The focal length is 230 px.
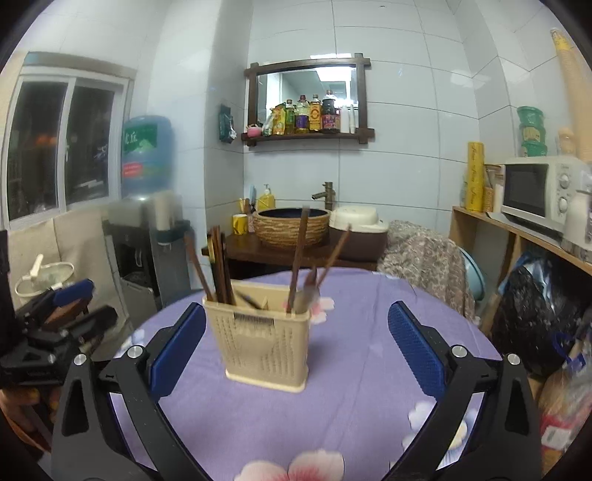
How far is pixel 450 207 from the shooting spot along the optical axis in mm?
1109

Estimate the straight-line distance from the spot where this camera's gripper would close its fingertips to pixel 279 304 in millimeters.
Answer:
212

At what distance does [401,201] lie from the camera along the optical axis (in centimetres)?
118.6

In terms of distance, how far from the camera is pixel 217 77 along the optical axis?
934 mm

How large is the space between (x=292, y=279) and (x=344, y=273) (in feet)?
1.52

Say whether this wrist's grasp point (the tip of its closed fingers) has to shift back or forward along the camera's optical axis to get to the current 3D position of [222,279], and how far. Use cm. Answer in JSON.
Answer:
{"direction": "forward", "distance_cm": 19.5}

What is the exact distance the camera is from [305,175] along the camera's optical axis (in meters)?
1.29

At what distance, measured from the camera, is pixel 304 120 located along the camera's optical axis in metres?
1.12

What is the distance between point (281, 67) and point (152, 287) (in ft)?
4.68

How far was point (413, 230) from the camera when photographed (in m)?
0.87

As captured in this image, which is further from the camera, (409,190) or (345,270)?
(409,190)

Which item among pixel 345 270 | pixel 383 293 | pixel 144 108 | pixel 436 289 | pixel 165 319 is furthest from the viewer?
pixel 144 108

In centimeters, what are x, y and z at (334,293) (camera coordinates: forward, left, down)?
(60.1, -10.2, 14.7)

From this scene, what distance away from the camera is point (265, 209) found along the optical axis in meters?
1.30

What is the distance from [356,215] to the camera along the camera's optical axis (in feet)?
2.63

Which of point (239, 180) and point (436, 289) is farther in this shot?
point (239, 180)

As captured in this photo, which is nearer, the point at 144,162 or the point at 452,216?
the point at 144,162

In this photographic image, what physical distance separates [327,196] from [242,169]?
0.57 metres

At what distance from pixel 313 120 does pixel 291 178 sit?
0.37 m

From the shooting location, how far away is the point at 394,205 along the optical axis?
3.944 feet

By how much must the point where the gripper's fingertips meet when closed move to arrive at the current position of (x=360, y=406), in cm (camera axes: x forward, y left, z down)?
(13.0, -9.3, 21.1)

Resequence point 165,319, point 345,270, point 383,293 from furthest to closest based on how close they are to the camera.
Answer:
point 345,270 → point 383,293 → point 165,319

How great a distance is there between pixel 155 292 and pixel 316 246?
2.641ft

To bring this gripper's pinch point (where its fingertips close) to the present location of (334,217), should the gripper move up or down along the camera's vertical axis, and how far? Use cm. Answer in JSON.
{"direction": "up", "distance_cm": 11.9}

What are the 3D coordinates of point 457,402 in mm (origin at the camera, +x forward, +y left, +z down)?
(40, -46, 47)

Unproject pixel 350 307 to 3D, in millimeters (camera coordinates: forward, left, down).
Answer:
(529, -131, 167)

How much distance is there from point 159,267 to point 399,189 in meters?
1.32
